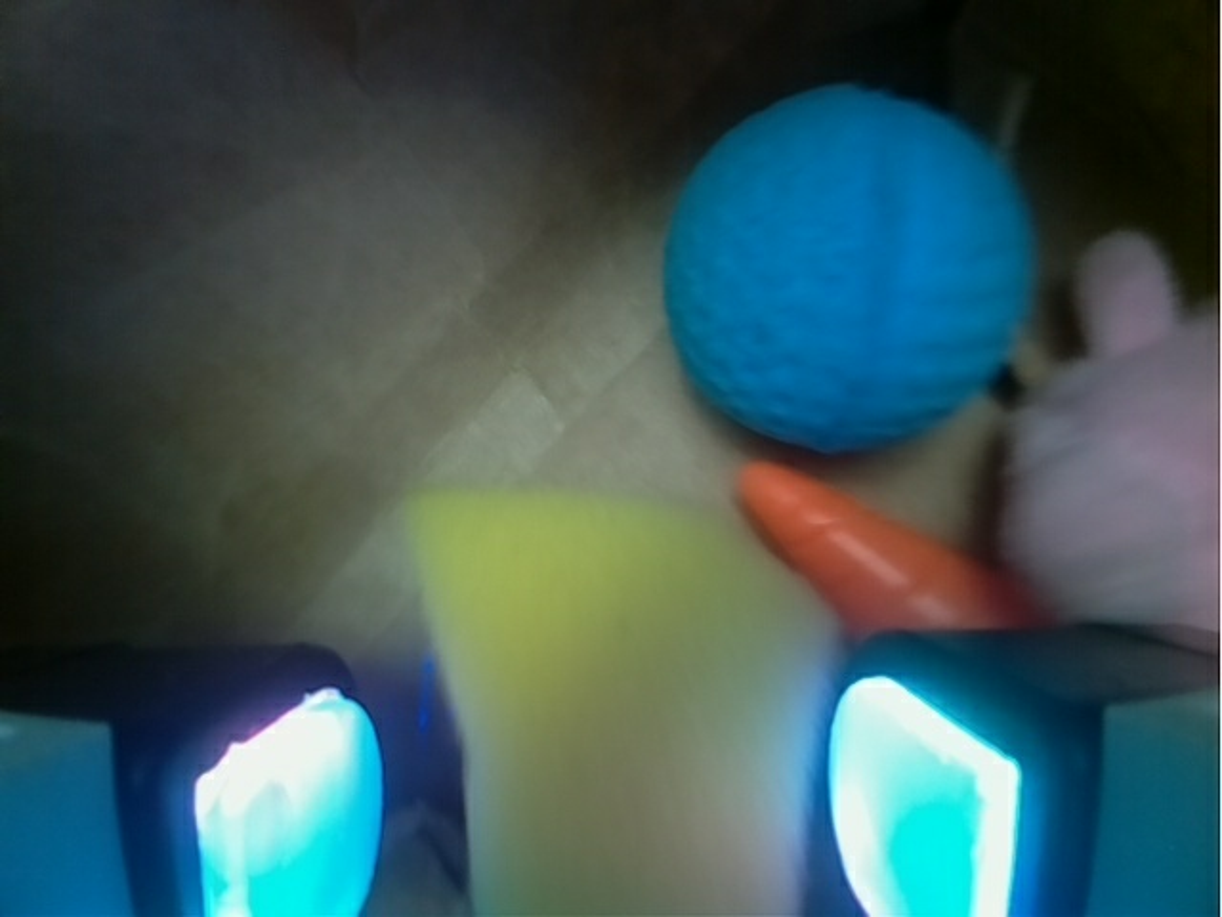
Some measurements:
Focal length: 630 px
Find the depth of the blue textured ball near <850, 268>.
2 inches

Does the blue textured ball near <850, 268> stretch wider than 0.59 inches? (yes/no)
yes

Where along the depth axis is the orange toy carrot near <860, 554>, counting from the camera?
3 inches

